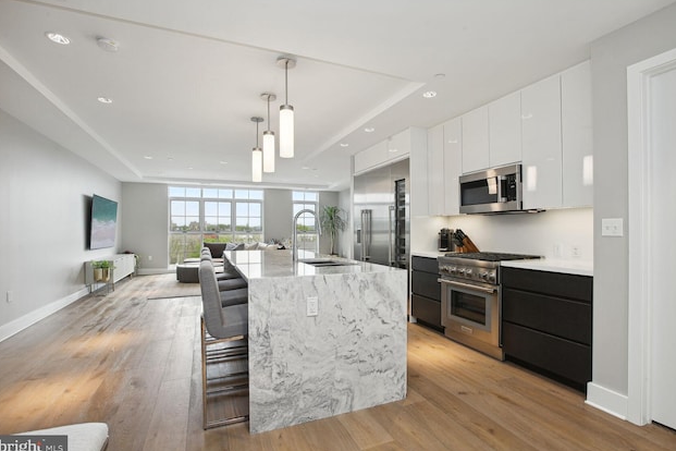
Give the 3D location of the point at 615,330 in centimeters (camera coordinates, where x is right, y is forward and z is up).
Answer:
(172, 219, -65)

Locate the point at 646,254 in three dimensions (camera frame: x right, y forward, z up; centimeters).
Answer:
(179, 206, -17)

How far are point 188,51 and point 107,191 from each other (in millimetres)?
6458

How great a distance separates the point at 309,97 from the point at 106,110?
7.48 ft

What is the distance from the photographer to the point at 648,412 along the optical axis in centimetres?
208

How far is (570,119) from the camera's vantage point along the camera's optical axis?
2705mm

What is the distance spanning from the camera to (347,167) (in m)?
7.34

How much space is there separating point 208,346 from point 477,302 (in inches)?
104

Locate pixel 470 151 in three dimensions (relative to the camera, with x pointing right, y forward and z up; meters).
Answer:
(1.37, 3.68, 0.76)

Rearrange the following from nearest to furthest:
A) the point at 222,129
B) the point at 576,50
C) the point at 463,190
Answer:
1. the point at 576,50
2. the point at 463,190
3. the point at 222,129

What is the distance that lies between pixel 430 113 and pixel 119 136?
427 cm

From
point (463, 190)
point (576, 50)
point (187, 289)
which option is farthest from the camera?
point (187, 289)

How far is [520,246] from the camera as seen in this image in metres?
3.53

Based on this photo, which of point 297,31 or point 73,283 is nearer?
point 297,31

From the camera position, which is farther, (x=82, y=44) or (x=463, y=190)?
(x=463, y=190)

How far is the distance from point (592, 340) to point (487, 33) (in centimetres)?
211

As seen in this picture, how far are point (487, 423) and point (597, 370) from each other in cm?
86

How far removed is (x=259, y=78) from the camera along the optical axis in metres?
3.19

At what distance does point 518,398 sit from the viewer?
241 cm

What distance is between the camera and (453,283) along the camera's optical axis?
3524 millimetres

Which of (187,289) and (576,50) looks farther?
(187,289)

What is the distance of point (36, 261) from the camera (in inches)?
178

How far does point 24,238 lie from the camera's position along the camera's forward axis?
4239 millimetres
